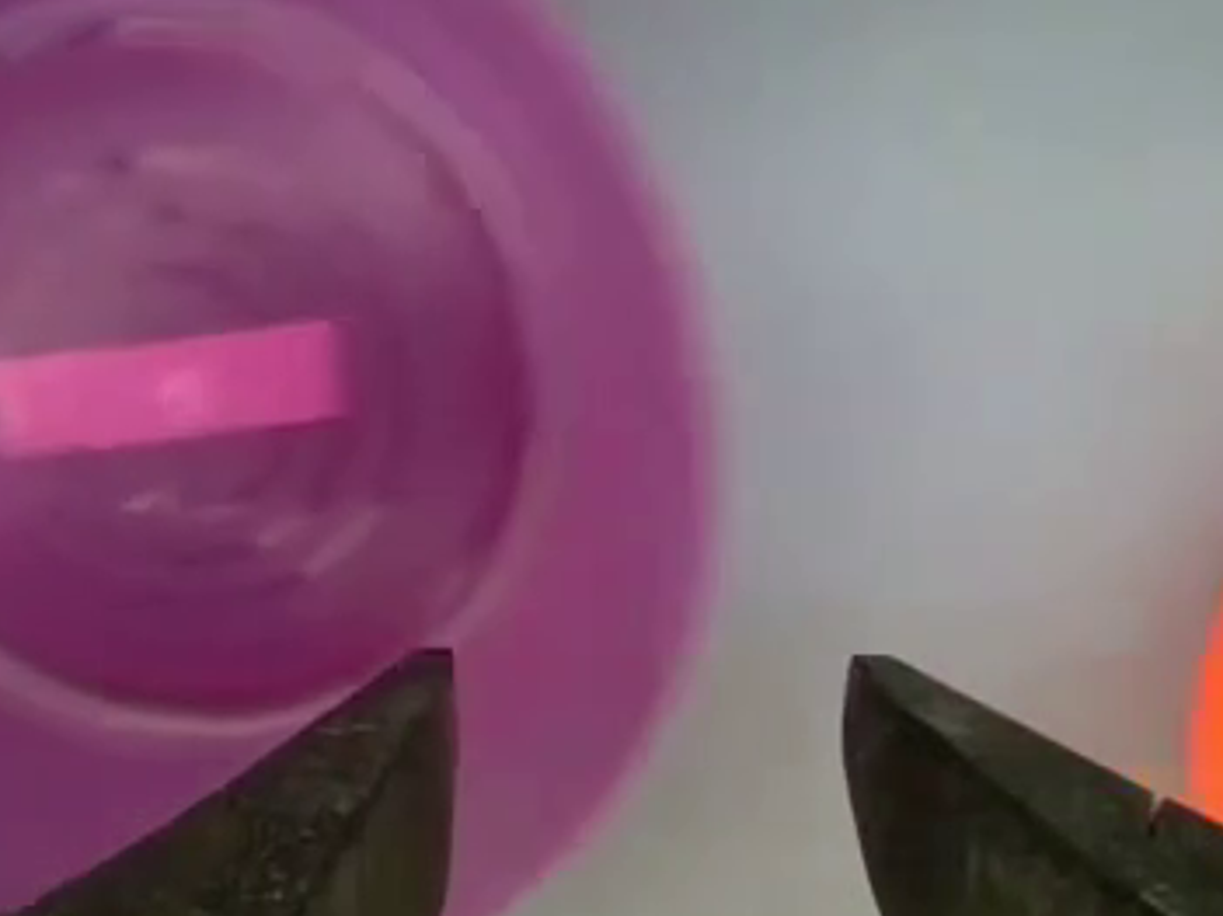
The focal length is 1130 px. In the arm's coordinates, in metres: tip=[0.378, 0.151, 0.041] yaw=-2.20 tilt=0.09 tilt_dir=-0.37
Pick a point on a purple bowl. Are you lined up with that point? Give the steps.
Purple bowl: at (590, 398)
Where the gripper would land: (628, 562)
Offset right in the picture ≈ -0.005 m
Offset up in the picture ≈ 0.022 m
Picture right, in the arm's axes = (cos(yaw), sin(yaw)) = (cos(-2.20), sin(-2.20)) = (-0.589, -0.808)
Picture up, in the arm's axes = (-sin(yaw), cos(yaw)) = (0.808, -0.589)
Move = offset right × picture right + offset up × picture up = -0.005 × (-0.589, -0.808) + 0.022 × (0.808, -0.589) = (0.021, -0.009) m
Target = tip + move = (0.378, 0.151) + (0.021, -0.009) = (0.399, 0.142) m
Length of the move = √(0.021² + (-0.009)²) = 0.023 m
Lined up (within 0.02 m)? 0.023 ≥ 0.02, so no
